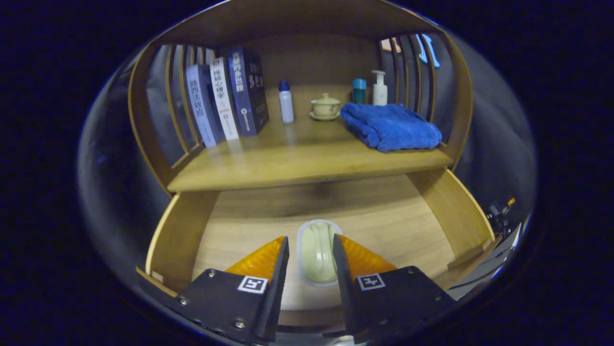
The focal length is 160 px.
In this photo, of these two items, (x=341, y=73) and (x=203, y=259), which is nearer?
(x=203, y=259)

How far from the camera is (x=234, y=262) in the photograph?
21.1 centimetres

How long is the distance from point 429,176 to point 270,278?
0.356 meters

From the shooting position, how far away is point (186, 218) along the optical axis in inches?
8.44

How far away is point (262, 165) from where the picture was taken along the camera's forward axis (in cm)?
22.6

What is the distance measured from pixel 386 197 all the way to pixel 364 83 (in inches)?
13.81

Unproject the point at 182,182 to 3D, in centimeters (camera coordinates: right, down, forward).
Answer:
(-21.8, 0.5, 20.3)

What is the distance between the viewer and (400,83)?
12.04 inches

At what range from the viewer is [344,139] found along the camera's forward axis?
0.288 m

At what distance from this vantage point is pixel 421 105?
10.34 inches

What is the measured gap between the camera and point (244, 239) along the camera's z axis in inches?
9.92

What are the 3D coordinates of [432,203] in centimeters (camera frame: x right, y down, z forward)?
(27.1, 6.2, 26.6)

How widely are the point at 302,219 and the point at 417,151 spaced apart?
264 millimetres

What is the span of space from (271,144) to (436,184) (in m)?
0.355

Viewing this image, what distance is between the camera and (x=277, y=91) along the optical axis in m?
0.405

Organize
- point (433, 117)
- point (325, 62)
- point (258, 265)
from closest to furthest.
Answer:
1. point (258, 265)
2. point (433, 117)
3. point (325, 62)

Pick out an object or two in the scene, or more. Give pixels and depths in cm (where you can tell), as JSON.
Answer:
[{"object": "folded blue towel", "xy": [391, 126], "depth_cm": 21.8}, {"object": "wooden drawer", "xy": [178, 231]}, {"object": "saucer", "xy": [328, 118], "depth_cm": 37.6}, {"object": "countertop", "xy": [297, 165], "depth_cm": 21.9}, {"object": "teal container", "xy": [359, 91], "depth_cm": 35.7}, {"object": "small white bottle", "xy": [285, 101], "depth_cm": 35.0}]

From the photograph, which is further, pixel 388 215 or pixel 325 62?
pixel 325 62
